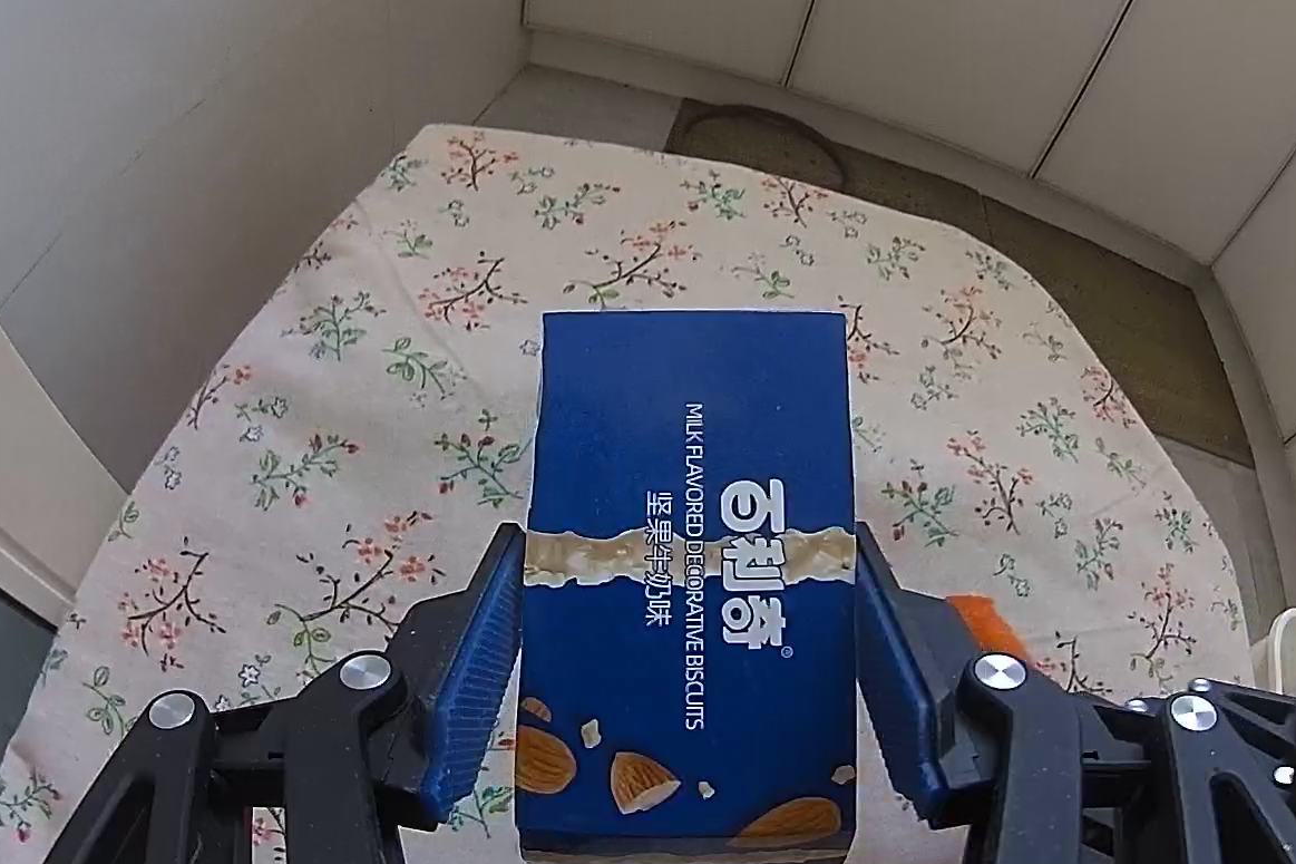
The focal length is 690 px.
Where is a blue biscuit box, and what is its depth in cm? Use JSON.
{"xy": [684, 737], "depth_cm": 9.6}
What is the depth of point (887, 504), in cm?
30.6
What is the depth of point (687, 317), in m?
0.119
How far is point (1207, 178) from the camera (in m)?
0.825
